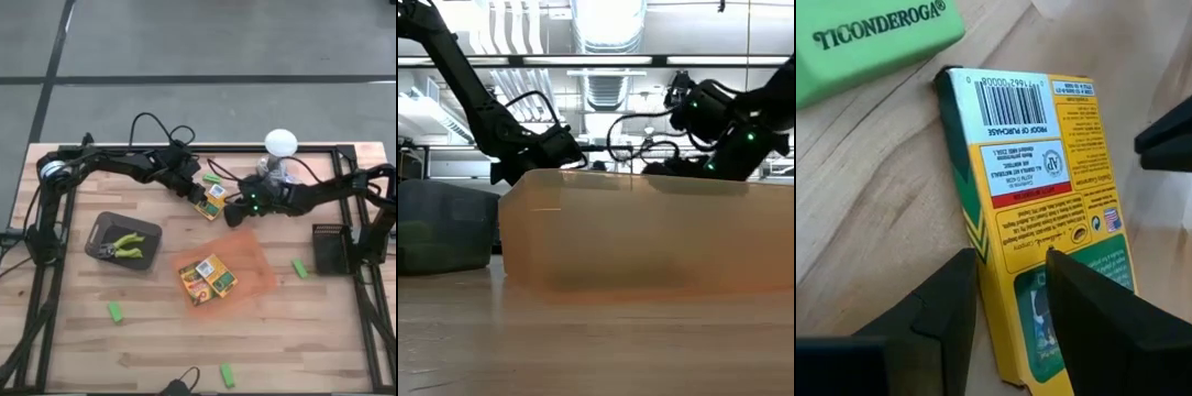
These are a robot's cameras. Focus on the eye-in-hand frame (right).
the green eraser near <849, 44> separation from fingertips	74 mm.
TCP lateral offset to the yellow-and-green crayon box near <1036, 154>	9 mm to the right.
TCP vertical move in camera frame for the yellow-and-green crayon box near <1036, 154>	Up.
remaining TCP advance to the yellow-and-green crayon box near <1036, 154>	20 mm.
